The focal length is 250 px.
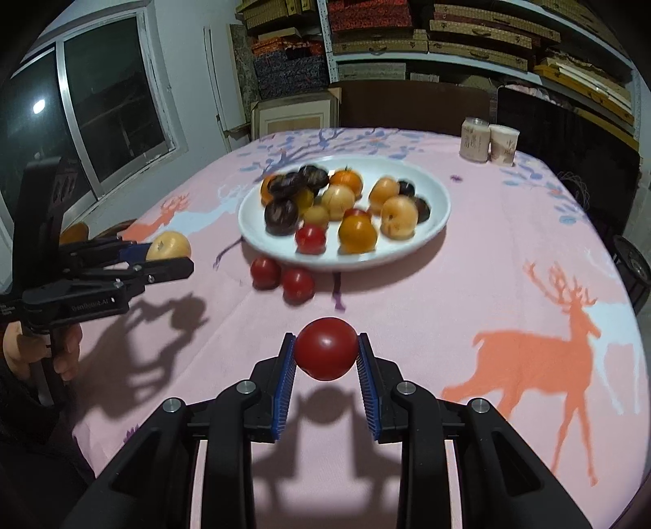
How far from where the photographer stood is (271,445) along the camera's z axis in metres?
0.137

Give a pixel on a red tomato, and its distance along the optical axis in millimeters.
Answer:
(326, 354), 104 millimeters

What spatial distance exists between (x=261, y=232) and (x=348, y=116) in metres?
1.296

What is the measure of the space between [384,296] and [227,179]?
0.420 metres

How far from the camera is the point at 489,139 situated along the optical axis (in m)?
0.385

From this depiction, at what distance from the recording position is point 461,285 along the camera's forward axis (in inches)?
8.37

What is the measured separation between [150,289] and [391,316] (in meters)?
0.283

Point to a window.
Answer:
(94,110)

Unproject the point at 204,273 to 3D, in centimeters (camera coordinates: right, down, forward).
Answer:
(-14.4, -0.5, 27.1)

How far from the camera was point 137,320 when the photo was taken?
226 millimetres

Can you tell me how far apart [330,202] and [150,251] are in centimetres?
19.5

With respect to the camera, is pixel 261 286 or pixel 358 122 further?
pixel 358 122

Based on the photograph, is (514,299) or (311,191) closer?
(514,299)

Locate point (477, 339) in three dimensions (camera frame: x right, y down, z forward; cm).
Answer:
(12.0, 5.0, 17.1)

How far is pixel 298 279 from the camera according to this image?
21.3 centimetres

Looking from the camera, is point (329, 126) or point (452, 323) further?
point (329, 126)

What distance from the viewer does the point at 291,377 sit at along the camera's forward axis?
100mm

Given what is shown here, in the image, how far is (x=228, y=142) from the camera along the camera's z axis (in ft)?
4.654

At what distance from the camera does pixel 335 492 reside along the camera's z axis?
0.110m
